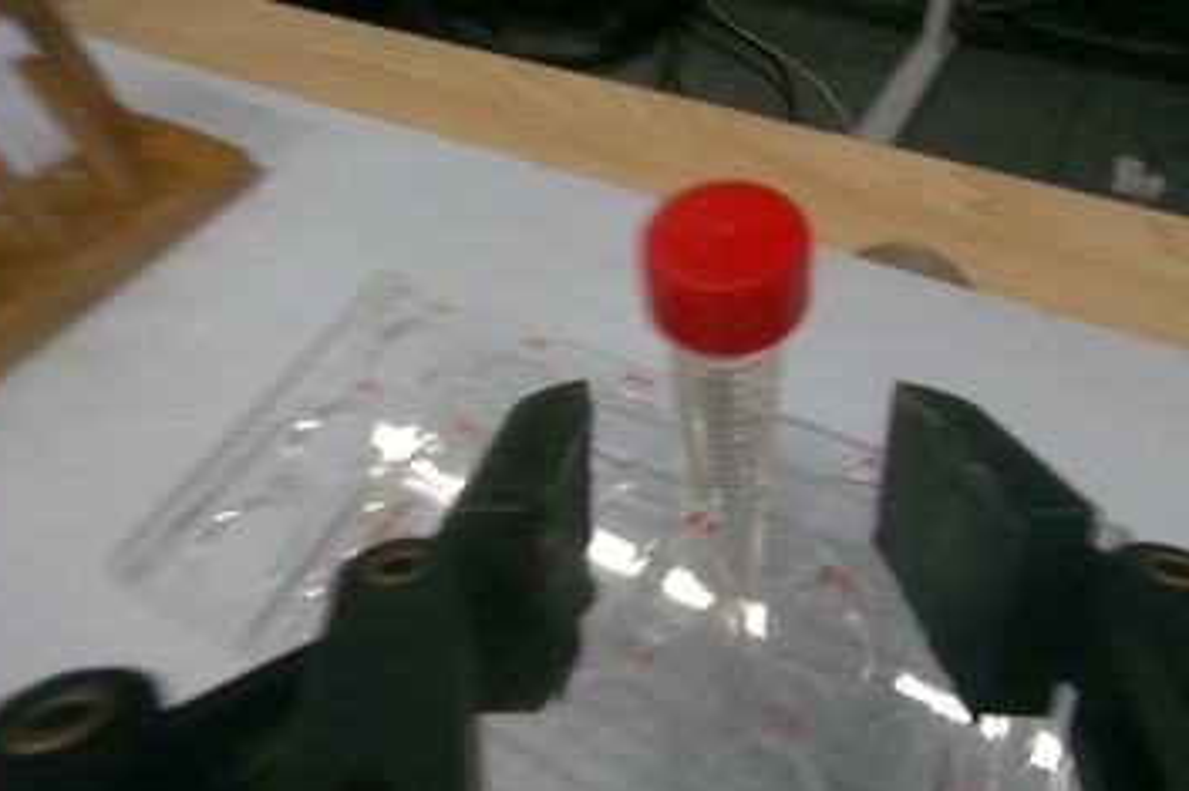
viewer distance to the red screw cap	3 inches
